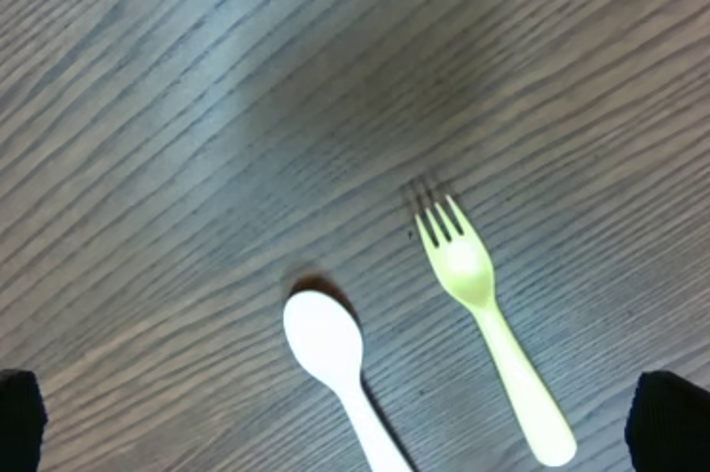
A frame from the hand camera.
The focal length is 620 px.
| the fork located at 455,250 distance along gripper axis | 0.170 m |
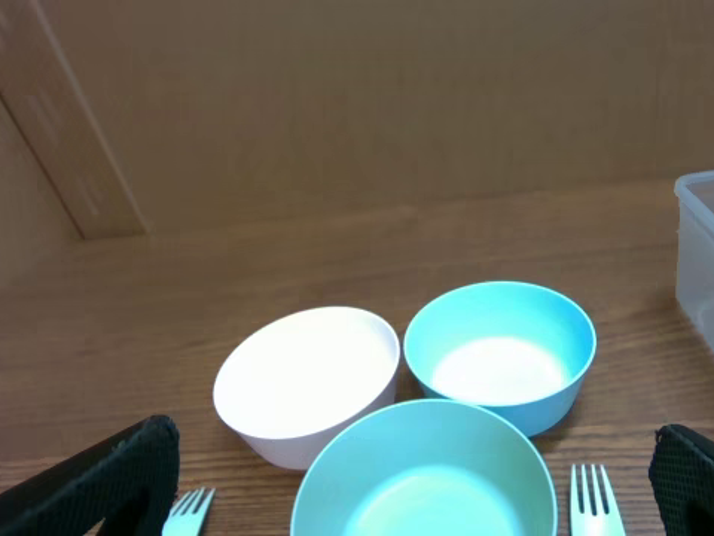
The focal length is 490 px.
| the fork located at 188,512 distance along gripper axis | 0.111 m |
